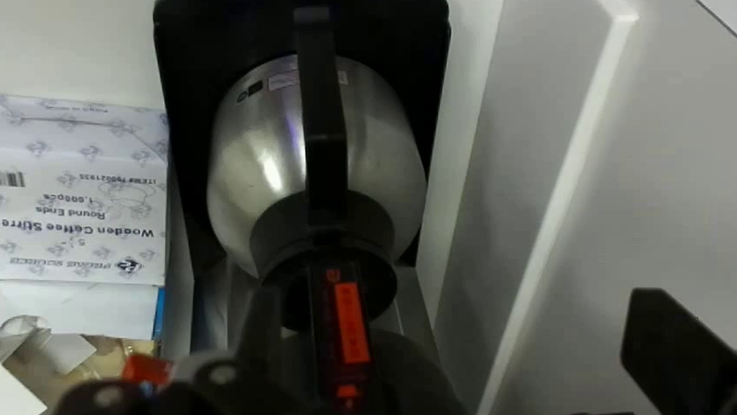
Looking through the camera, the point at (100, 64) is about 19.0 inches away.
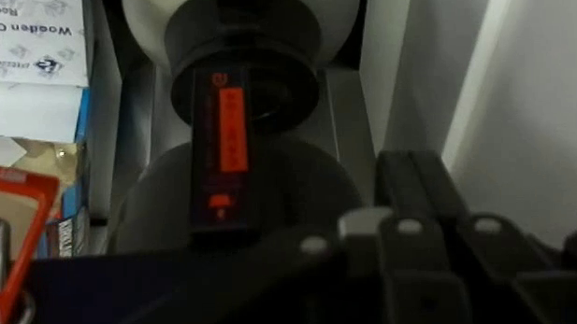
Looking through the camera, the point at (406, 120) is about 26.4 inches away.
